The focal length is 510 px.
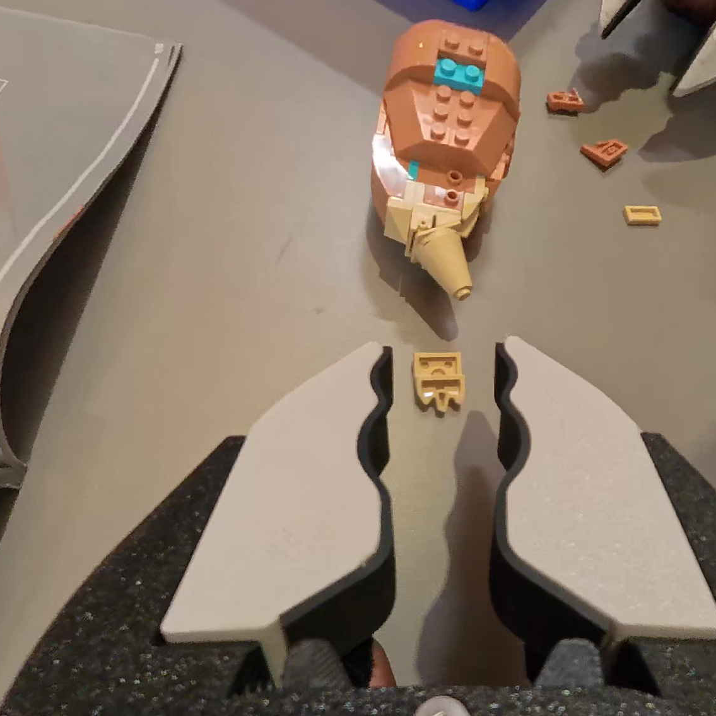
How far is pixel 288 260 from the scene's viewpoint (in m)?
0.19

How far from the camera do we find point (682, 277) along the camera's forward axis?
19.4cm

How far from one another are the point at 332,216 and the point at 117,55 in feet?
0.35

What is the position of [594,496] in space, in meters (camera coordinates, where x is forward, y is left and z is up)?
(0.074, -0.038, -0.022)

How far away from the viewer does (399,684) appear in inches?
5.15

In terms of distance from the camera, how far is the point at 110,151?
0.625 ft

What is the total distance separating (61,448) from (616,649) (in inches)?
5.93

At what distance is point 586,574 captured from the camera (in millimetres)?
63

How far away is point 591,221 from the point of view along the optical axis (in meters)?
0.20

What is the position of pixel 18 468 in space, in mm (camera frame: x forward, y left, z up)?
(151, 86, -30)

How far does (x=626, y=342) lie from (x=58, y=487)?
0.616ft

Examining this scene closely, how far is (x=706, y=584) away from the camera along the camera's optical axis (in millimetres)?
59

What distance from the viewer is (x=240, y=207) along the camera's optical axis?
0.649 ft

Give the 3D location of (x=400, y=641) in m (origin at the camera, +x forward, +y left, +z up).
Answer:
(0.135, -0.013, -0.078)

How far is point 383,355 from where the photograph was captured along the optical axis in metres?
0.12
